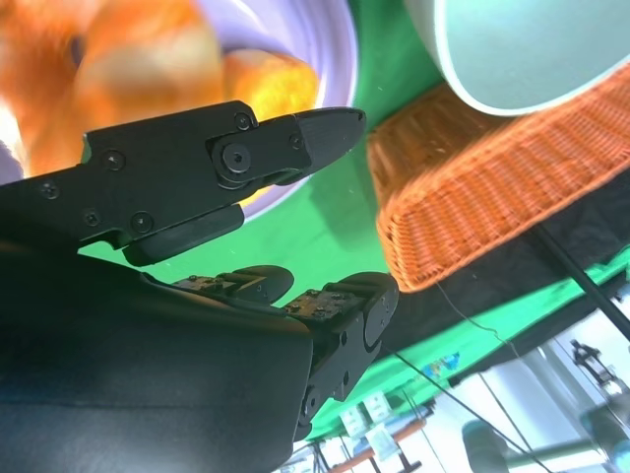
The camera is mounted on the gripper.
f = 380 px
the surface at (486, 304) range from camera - 80.1 cm.
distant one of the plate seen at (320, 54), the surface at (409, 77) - The surface at (409, 77).
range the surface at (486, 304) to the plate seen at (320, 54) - 72.1 cm.
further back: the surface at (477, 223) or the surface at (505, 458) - The surface at (505, 458).
